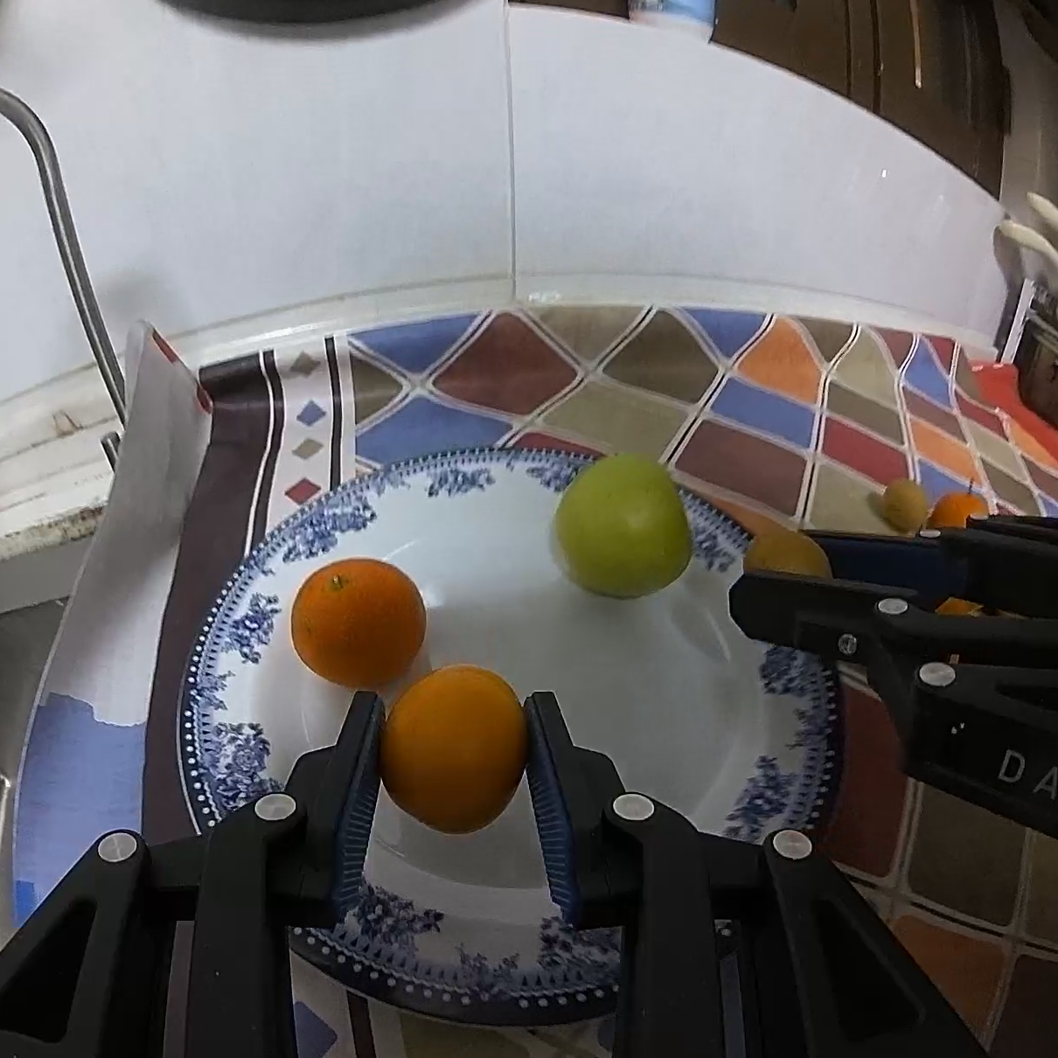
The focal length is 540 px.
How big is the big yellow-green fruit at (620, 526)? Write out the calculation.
True size ≈ 4.8 cm
Opposite edges: (599, 461), (643, 594)
Size in pixels = √((643 - 599)² + (594 - 461)²) = 140 px
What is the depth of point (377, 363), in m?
0.294
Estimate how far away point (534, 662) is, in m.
0.174
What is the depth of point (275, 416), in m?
0.299
